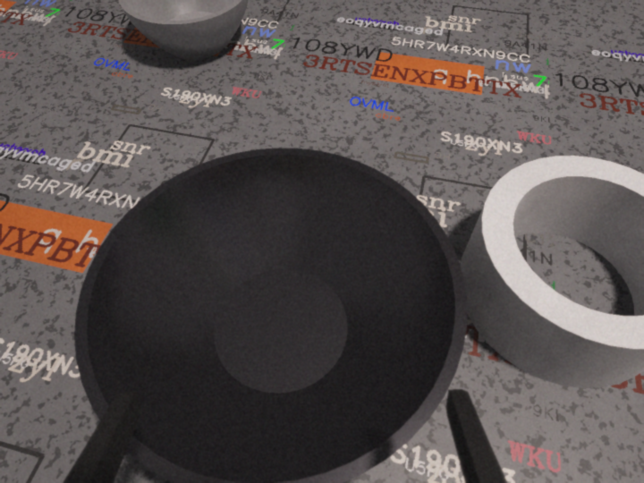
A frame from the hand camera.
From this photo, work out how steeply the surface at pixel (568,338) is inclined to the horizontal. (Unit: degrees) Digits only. 90
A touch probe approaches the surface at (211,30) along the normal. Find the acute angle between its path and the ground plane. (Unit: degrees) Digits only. 19
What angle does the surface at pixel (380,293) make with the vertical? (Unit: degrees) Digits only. 49
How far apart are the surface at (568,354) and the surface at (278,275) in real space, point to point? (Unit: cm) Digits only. 14.2
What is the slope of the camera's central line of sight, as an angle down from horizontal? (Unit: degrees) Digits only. 55
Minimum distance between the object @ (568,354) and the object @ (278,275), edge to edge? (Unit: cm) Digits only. 1.4
